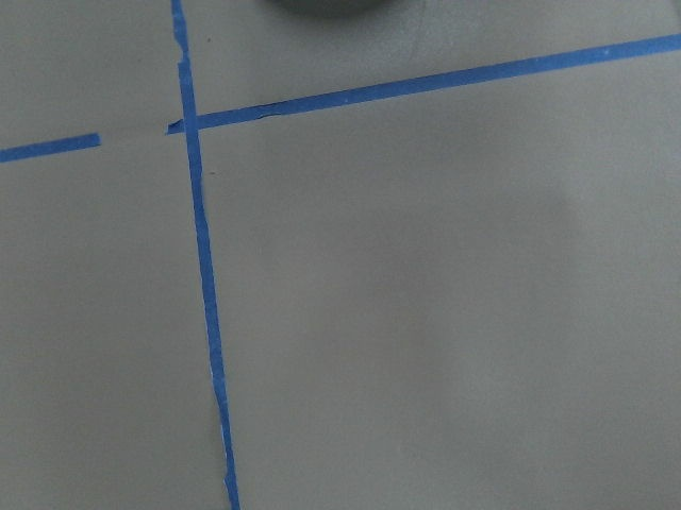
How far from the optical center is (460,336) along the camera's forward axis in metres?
0.33

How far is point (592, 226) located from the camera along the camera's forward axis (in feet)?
1.05

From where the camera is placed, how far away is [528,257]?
0.33 meters

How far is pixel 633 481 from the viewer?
1.044 ft

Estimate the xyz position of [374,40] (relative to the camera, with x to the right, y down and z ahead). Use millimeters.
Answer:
(22, -145, 336)

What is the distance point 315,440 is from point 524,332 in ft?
0.53

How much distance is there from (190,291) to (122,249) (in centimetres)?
6.1

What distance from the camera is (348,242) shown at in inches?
13.40

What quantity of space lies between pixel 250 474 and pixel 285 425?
45 mm

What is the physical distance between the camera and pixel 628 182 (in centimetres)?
31.5

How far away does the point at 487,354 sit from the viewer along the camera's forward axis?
0.33 metres

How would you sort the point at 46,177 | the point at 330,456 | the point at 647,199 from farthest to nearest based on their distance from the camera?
the point at 46,177
the point at 330,456
the point at 647,199

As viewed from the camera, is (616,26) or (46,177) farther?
(46,177)

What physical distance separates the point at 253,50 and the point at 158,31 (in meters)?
0.07

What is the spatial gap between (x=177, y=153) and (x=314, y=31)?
13.0 centimetres

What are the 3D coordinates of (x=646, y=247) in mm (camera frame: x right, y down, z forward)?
(195, -4, 315)

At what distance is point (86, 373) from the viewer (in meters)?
0.37

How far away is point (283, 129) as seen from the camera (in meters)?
0.34

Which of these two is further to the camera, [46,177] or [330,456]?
[46,177]

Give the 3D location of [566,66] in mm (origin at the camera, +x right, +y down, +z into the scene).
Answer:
(146, -122, 319)

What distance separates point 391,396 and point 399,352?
3.2 cm

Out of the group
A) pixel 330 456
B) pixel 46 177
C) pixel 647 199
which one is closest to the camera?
pixel 647 199
